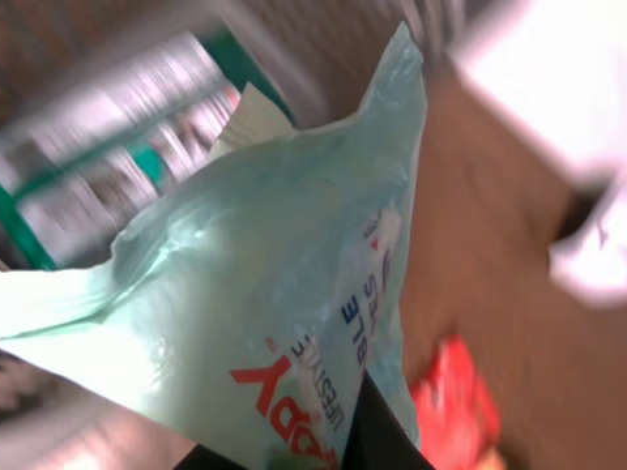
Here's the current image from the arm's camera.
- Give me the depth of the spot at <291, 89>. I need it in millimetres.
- Its depth is about 476 mm.
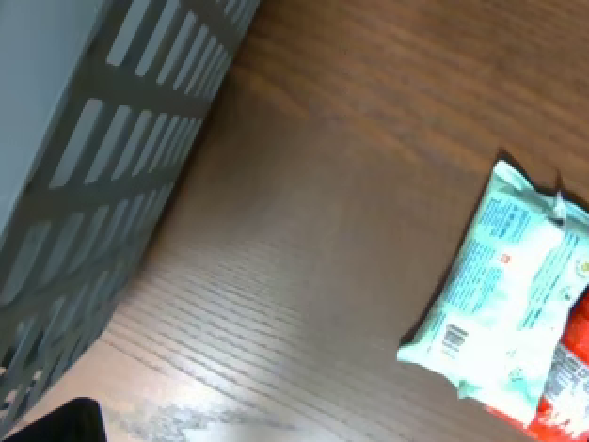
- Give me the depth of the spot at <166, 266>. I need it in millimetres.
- Its depth is about 388 mm.
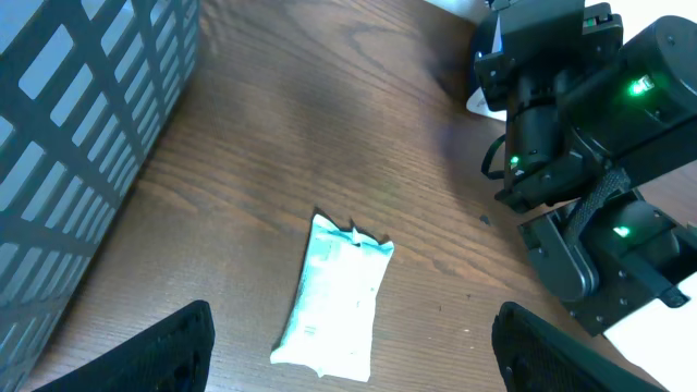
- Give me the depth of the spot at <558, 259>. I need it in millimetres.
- Its depth is about 226 mm.
